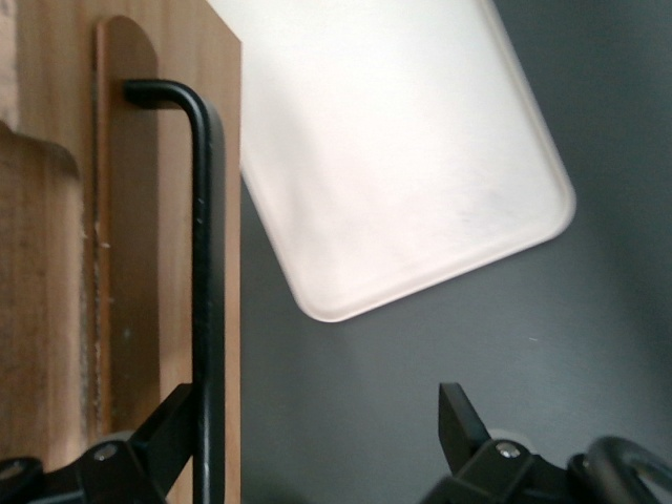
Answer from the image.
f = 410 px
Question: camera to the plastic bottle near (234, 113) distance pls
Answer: No plastic bottle visible.

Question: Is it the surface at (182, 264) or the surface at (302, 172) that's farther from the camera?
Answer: The surface at (302, 172).

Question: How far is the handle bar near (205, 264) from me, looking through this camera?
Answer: 132 millimeters.

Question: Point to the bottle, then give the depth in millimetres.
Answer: No bottle visible.

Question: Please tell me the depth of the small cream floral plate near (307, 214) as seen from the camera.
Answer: Not in the image.

